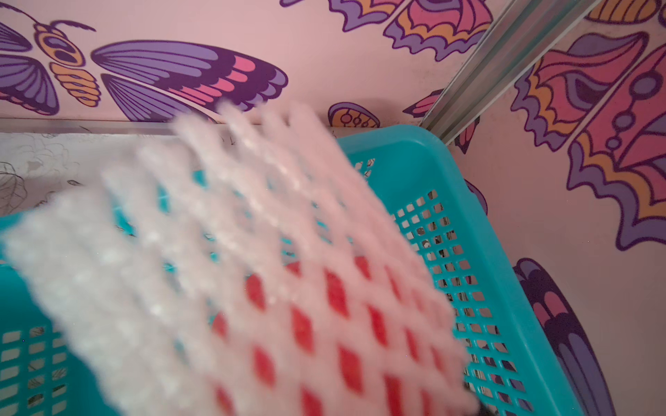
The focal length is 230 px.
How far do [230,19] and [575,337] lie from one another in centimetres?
35.4

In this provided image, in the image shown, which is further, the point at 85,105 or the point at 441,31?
the point at 85,105

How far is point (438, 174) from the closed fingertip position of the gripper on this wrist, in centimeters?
13.4

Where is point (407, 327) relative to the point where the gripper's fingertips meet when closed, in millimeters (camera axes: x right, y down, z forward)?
(22, -18, -29)

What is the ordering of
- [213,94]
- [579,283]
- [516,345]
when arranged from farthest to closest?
[213,94]
[579,283]
[516,345]

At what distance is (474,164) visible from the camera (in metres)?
0.27

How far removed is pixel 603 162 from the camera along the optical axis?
161 millimetres

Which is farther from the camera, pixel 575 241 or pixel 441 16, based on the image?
pixel 441 16

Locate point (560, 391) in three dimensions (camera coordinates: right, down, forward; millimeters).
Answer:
(136, 102, 136)

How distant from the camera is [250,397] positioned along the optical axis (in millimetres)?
65

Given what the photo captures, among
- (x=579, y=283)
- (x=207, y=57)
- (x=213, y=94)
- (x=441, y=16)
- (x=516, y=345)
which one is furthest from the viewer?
(x=213, y=94)

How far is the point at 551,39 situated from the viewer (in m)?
0.19

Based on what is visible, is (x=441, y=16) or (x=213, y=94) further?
(x=213, y=94)

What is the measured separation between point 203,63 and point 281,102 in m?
0.08

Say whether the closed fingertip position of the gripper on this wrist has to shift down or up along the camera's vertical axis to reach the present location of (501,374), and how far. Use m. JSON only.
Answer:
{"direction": "down", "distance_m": 0.057}

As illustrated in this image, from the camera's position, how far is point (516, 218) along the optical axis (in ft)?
0.72

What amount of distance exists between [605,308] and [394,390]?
0.19 metres

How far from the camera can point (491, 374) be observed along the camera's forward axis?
0.552 ft

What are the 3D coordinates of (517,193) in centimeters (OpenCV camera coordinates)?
(17.8, -0.9, 21.9)

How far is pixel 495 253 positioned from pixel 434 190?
5.7cm

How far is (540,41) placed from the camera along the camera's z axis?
19.4 centimetres

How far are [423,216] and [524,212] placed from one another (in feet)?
0.32

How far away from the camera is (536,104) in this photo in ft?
0.67

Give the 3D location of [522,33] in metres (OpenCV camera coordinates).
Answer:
(0.165, -0.135, 0.197)

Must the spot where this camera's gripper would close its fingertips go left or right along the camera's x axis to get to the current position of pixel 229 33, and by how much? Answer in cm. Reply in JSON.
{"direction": "left", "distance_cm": 8.4}

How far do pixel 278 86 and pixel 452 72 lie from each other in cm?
18.6

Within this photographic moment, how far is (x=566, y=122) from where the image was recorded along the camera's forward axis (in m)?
0.18
